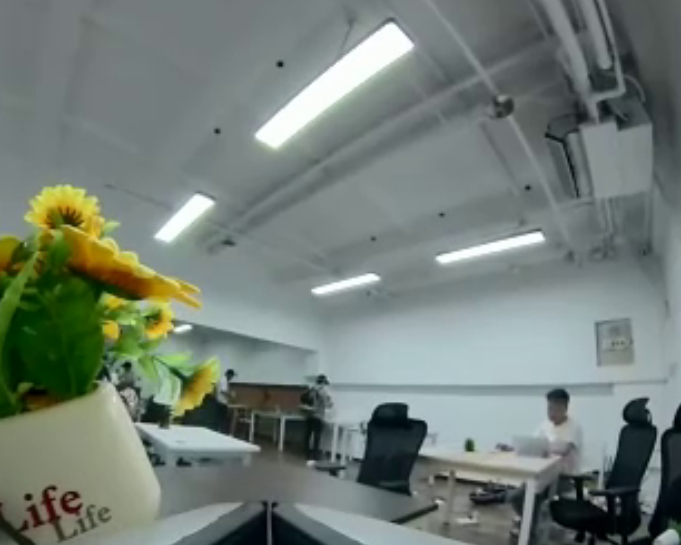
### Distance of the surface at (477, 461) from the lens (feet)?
6.4 ft

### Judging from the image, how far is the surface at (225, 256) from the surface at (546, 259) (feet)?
15.7 ft

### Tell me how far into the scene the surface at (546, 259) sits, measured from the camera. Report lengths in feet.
14.2 ft

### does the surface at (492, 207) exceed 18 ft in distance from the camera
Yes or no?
No

